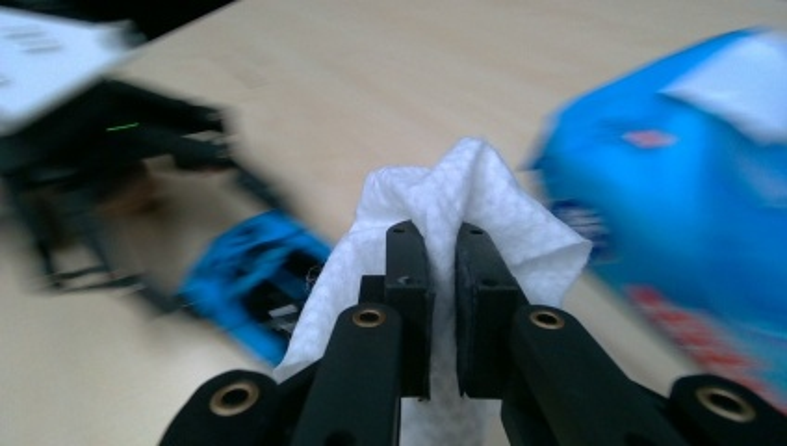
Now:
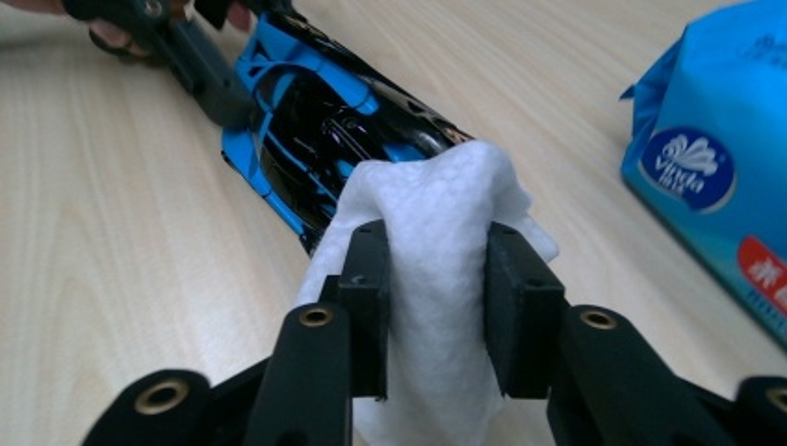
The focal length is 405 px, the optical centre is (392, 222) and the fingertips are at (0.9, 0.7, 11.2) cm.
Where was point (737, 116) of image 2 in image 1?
[608, 188]
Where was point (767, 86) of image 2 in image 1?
[617, 164]
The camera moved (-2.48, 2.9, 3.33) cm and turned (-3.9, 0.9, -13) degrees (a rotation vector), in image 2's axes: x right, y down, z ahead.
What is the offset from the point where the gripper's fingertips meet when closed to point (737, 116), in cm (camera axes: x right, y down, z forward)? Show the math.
Same point in image 1: (608, 188)
Lens distortion: small
Without the rotation = (608, 188) rotated by (3.9, -0.9, 13) degrees = (606, 209)
Disparity in x = 606 − 737 = -131 px
Pixels from centre = 606 − 392 = 214 px
Depth = (focal length × move right − pixels from centre × move ahead) ÷ disparity = (405 × (-2.48) − 214 × 3.33) ÷ (-131) = (-1004.4 − 712.62) ÷ (-131) = -1717.02 ÷ (-131) = 13.1 cm
Right of the camera ≈ 11.3 cm
Down from the camera ≈ -3.5 cm
From the fingertips = (right, down, depth) − fingertips = (11.3, -3.5, 13.1) − (0.9, 0.7, 11.2) = (10.4, -4.2, 1.9) cm
Is that point where the fingertips would close? no
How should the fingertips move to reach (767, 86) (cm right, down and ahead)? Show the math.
Same point in image 1: (617, 164)
Lens distortion: small
Without the rotation = (617, 164) rotated by (3.9, -0.9, 13) degrees = (621, 188)
Disparity in x = 621 − 767 = -146 px
Pixels from centre = 621 − 392 = 229 px
Depth = (focal length × move right − pixels from centre × move ahead) ÷ disparity = (405 × (-2.48) − 229 × 3.33) ÷ (-146) = (-1004.4 − 762.57) ÷ (-146) = -1766.97 ÷ (-146) = 12.1 cm
Right of the camera = (x − centre x) × depth ÷ focal length = (767 − 392) × 12.1 ÷ 405 = 11.2 cm
Down from the camera = (y − centre y) × depth ÷ focal length = (86 − 222) × 12.1 ÷ 405 = -4.1 cm
From the fingertips = (right, down, depth) − fingertips = (11.2, -4.1, 12.1) − (0.9, 0.7, 11.2) = (10.3, -4.8, 0.9) cm
Is that point where the fingertips would close? no
